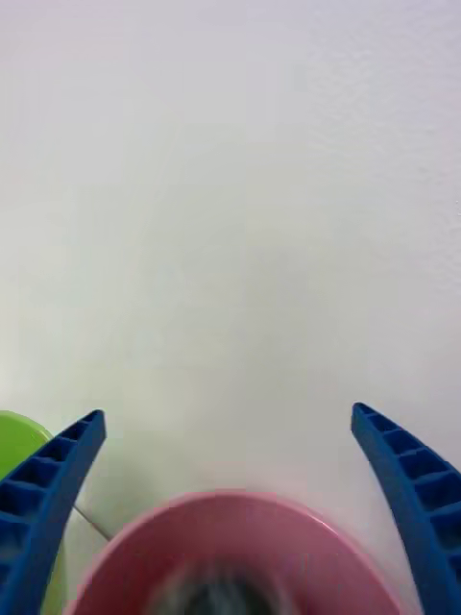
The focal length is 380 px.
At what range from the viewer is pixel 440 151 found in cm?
15.9

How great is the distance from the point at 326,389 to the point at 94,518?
301 mm

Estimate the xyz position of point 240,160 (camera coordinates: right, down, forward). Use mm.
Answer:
(8, -81, 204)

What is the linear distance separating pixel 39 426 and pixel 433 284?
268 mm

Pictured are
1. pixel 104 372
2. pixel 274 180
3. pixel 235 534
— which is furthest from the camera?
pixel 104 372

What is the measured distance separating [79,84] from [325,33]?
0.168 m

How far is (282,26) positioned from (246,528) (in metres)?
0.281

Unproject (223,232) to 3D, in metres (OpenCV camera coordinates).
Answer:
(-0.002, -0.045, 0.219)

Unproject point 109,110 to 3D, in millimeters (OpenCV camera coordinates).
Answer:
(-76, -130, 243)

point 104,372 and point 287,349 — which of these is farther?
point 104,372

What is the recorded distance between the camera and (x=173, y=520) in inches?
8.89

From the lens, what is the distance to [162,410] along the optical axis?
0.947 ft

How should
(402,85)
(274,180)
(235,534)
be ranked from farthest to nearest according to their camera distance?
(235,534) > (274,180) > (402,85)

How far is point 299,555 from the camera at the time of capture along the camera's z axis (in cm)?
23.2

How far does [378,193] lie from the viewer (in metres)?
0.175

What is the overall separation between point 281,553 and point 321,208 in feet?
0.695

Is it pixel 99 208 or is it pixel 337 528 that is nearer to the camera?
pixel 337 528

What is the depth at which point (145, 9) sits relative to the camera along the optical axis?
0.696ft

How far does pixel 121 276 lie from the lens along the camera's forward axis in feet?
0.899

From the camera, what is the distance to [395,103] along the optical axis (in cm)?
16.2

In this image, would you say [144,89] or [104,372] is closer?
[144,89]

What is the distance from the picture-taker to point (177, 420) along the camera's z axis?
0.927 ft

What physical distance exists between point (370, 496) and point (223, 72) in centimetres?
24.3
